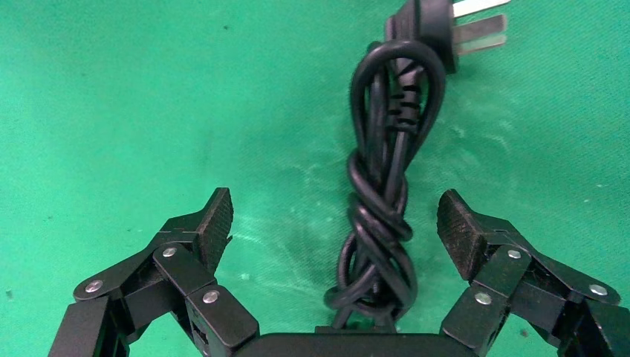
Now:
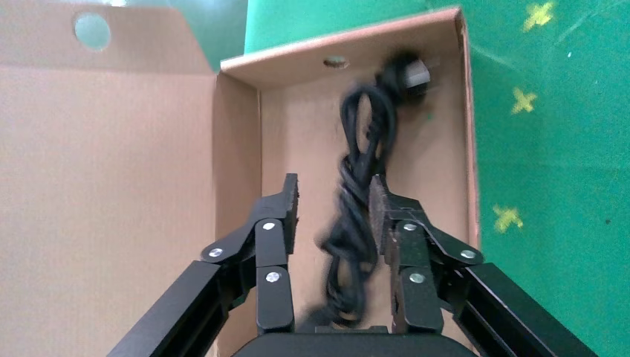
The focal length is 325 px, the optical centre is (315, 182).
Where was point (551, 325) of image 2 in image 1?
on the gripper
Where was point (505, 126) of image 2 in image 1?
out of view
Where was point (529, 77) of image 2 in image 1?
out of view
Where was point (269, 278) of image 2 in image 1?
on the gripper
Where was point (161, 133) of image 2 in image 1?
out of view
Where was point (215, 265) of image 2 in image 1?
on the gripper
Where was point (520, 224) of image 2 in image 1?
out of view
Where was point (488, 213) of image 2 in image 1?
out of view
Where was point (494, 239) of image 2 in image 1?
out of view
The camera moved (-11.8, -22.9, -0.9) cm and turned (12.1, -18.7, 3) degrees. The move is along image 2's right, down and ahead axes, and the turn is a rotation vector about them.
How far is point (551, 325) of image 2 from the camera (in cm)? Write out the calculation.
Same point in image 1: it moves with the camera, so can't triangulate
Estimated depth ≈ 7.8 cm
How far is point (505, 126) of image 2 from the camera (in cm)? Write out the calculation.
Same point in image 1: out of view, so can't triangulate
Estimated depth ≈ 19.7 cm
